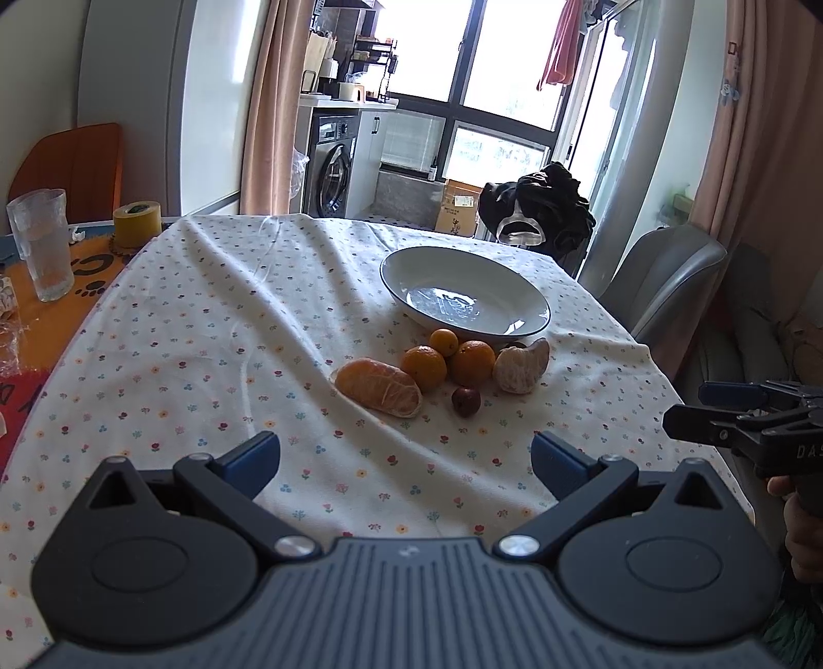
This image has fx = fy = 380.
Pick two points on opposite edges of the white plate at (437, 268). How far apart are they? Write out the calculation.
Real span ≈ 20.2 cm
Opposite edges: (379, 268), (549, 321)
Span in the image = √((549 − 379)² + (321 − 268)²) = 178 px
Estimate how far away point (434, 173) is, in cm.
274.3
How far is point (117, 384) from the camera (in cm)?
25.3
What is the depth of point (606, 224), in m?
1.30
